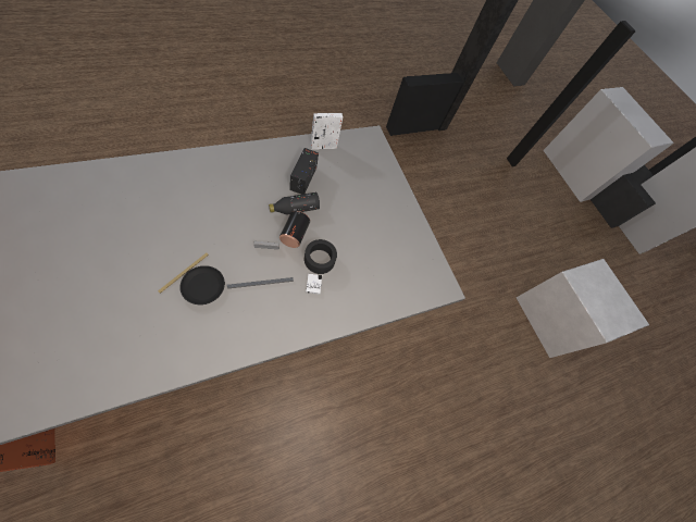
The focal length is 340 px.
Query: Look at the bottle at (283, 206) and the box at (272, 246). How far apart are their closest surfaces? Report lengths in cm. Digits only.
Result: 11.8
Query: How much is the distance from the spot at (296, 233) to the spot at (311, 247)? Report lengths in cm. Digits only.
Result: 6.9
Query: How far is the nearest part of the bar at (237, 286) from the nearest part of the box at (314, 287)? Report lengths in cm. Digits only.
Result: 4.6
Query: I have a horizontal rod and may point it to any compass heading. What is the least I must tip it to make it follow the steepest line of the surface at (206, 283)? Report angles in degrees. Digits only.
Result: 0
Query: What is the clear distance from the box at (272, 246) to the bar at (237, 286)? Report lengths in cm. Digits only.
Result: 11.1
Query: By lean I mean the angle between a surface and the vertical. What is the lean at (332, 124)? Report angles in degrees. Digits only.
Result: 0
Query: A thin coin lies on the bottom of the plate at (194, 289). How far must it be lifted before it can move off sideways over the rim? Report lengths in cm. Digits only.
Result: 1.2
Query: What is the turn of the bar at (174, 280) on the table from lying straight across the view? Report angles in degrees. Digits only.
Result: 51
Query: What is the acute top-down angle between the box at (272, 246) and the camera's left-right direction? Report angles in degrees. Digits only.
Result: 0
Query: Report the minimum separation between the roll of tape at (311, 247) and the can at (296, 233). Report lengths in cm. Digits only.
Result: 2.5
